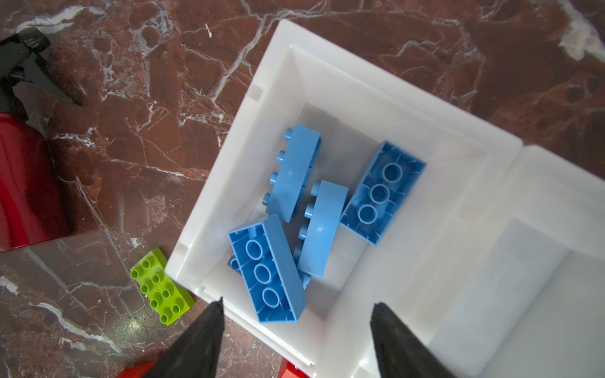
Suppose a sheet of paper hides the photo's right half. Would most of the green lego located at (171, 300) be hidden? Answer: No
A tight bounding box around the green lego located at (171, 300) must grow to also include the blue lego located at (394, 169). Which side edge has to be pushed outward, the right or left one? Answer: Right
If the camera pans right, does the blue lego located at (394, 169) leave the frame earlier or later than whatever is at the centre right now? Answer: Later
